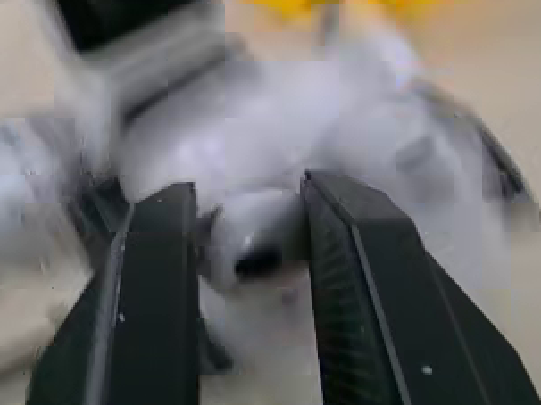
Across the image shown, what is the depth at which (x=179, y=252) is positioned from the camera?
0.07 metres

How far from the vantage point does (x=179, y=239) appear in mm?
75

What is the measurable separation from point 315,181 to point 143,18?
0.10 m

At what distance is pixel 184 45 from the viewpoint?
182 millimetres

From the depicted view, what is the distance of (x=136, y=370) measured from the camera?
0.06 meters

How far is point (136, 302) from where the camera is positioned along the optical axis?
0.07 m

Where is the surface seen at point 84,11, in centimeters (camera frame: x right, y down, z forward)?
(-4.4, -4.5, 16.1)

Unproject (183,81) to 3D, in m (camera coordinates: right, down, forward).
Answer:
(-0.024, -0.033, 0.188)

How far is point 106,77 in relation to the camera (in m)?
0.18

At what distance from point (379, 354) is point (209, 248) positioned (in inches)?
1.49

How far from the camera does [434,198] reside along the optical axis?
0.404 ft

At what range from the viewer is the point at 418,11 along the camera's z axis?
0.43 metres

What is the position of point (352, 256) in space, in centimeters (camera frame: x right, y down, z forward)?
(0.8, 0.5, 7.5)

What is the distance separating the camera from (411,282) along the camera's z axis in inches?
2.82
